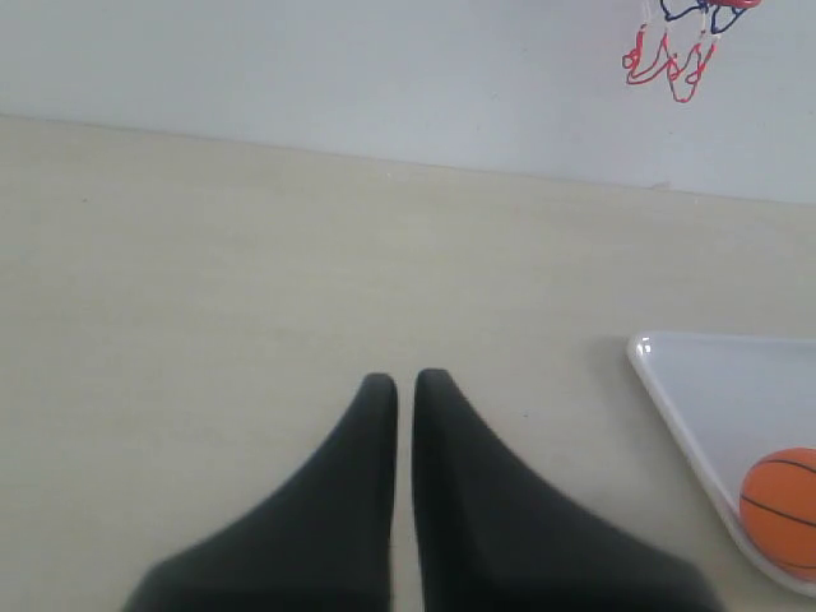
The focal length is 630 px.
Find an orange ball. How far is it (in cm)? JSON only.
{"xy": [780, 509], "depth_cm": 30.4}
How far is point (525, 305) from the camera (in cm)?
48.5
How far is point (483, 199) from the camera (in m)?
0.646
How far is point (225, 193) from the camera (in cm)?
57.5
